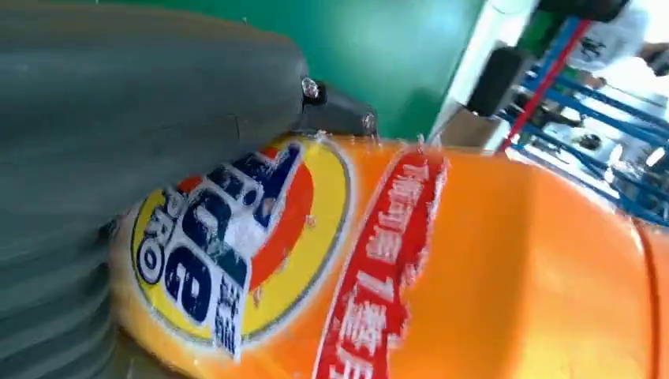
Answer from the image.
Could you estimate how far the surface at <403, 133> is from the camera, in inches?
Maybe 29.6 inches.
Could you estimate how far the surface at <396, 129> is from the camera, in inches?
Maybe 27.8 inches.
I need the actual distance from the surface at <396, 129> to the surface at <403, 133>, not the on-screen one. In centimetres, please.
roughly 5.0 centimetres
